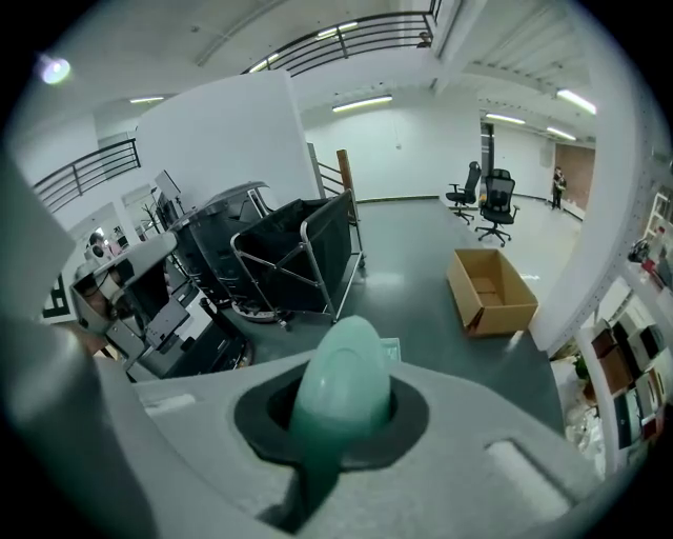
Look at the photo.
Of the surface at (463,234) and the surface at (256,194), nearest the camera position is the surface at (256,194).
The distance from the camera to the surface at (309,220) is 65cm.
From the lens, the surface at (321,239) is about 79cm away.
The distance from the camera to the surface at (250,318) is 127cm.
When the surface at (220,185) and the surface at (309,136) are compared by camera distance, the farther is the surface at (309,136).
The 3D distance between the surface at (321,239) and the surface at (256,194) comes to 68cm.
